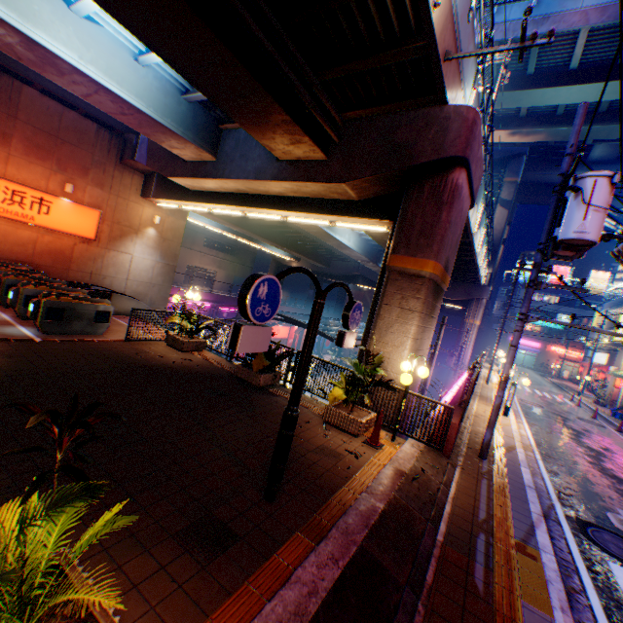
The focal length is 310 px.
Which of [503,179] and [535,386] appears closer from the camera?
[535,386]

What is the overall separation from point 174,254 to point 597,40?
32126 millimetres

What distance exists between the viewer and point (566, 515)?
284 inches

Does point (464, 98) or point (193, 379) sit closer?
point (193, 379)

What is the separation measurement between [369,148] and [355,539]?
32.3 ft

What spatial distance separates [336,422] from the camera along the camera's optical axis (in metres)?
7.87

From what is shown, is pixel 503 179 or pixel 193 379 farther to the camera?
pixel 503 179

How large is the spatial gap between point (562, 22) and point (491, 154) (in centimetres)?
1382

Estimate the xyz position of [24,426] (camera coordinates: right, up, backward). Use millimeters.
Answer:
(-4512, -1815, -4902)

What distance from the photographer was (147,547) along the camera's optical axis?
3408 millimetres

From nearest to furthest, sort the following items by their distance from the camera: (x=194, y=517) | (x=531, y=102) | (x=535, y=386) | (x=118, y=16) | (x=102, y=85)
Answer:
1. (x=194, y=517)
2. (x=118, y=16)
3. (x=102, y=85)
4. (x=531, y=102)
5. (x=535, y=386)

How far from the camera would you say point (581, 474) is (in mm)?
10125

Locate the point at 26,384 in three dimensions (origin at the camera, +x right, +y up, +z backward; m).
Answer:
(-5.69, -1.45, -6.23)

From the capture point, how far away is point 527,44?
661 centimetres

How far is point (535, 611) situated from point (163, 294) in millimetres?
21837

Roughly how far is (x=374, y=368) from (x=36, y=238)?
16842 millimetres

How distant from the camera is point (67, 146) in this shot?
49.0 feet

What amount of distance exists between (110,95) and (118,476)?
11.3 meters

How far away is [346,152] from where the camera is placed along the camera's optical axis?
10.0m

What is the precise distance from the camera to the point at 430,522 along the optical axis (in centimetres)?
530

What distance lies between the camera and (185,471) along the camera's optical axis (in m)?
4.80

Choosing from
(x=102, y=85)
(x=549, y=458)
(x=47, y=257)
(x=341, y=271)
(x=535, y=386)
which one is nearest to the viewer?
(x=102, y=85)

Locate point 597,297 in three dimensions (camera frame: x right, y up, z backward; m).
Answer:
(51.25, 2.53, -55.88)
